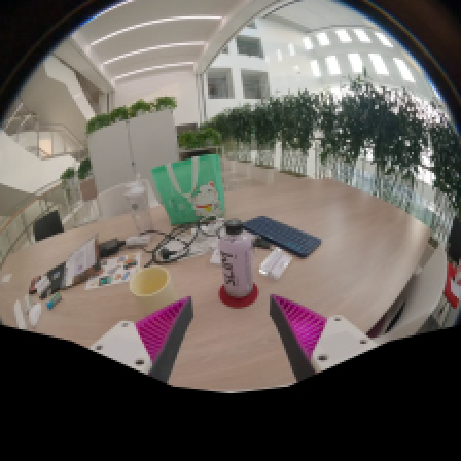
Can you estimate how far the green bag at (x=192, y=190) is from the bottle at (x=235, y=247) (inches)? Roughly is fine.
~17 inches.
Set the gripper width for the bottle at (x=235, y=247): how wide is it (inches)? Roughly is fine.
~2 inches.
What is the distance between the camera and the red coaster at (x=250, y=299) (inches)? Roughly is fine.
~15 inches.
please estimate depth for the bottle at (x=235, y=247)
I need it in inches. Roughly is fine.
~13 inches.
